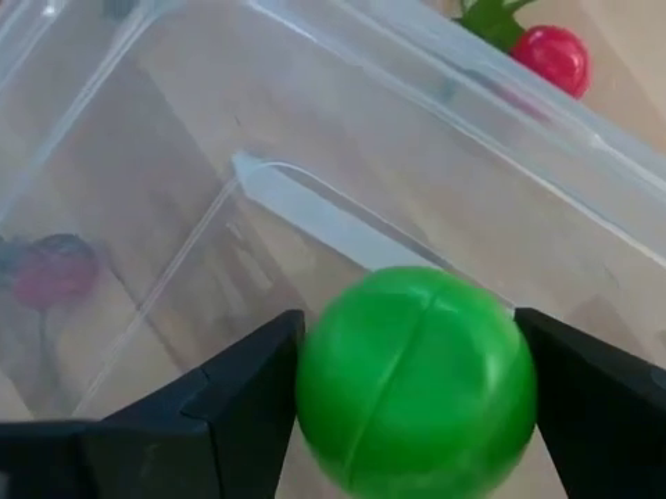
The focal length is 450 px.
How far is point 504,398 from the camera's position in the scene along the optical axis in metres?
0.075

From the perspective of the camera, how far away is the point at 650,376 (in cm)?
6.6

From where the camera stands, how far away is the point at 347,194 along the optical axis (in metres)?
0.147

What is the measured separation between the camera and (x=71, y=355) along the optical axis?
0.146 meters

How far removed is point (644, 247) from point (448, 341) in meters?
0.108

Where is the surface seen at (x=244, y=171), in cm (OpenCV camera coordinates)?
(-2.8, -2.5, 14.8)

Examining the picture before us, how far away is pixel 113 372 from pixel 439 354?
0.113 metres

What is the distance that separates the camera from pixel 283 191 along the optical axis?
147 mm

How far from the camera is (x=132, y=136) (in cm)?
15.1

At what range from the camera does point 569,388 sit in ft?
0.254

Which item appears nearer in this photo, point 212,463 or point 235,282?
point 212,463

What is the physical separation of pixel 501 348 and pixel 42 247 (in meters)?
0.142

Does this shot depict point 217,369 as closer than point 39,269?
Yes

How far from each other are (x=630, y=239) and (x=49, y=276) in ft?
0.623

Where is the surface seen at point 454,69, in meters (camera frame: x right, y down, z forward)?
(0.041, -0.061, 0.149)

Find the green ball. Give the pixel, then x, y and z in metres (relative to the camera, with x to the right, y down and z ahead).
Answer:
(415, 381), at (0.014, 0.023, 0.075)

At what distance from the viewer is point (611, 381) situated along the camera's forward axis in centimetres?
6.6
